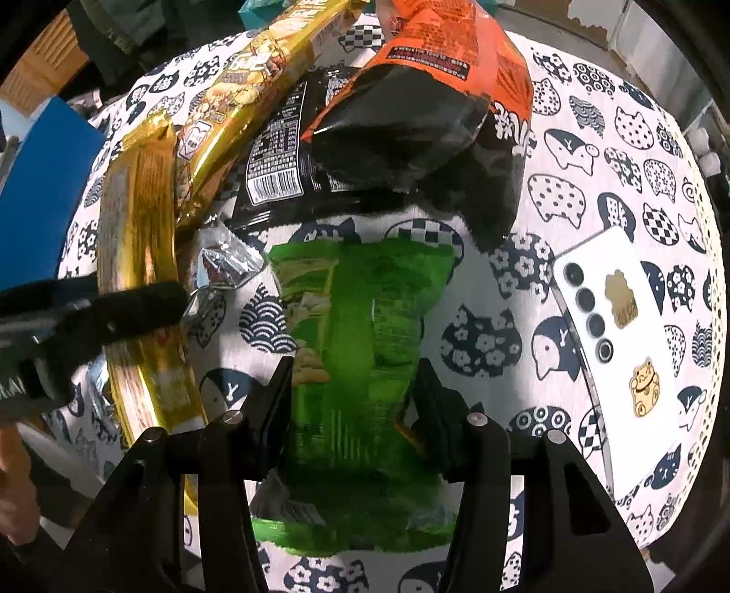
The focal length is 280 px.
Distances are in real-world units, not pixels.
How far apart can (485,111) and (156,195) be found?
14.6 centimetres

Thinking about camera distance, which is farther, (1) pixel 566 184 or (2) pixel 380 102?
(1) pixel 566 184

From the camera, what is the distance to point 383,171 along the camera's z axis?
3.46 inches

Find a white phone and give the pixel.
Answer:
[625, 342]

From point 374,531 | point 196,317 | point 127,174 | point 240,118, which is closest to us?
point 374,531

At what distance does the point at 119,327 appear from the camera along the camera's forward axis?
0.238 ft

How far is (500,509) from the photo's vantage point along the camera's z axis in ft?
0.13

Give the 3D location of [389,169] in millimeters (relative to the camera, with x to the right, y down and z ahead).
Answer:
(12, -42, 87)

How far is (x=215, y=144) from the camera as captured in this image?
11.9 cm

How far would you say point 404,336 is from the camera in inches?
3.56

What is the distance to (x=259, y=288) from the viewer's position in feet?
0.47

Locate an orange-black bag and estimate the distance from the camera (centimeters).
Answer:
[434, 91], 7.1 centimeters

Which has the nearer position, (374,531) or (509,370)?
(374,531)

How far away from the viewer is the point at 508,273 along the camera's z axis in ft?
0.42

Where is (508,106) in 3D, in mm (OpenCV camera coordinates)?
(58, -70, 75)

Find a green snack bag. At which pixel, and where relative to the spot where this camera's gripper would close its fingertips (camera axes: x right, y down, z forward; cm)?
(361, 319), offset (0.1, -2.9, -4.0)

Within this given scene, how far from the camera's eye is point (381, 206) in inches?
5.53

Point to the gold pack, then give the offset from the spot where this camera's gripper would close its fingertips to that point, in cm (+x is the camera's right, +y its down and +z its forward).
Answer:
(137, 219), offset (-9.8, -7.0, -3.4)

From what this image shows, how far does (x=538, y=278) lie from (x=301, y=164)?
0.13 metres

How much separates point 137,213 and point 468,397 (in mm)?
175

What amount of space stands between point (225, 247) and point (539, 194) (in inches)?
6.98
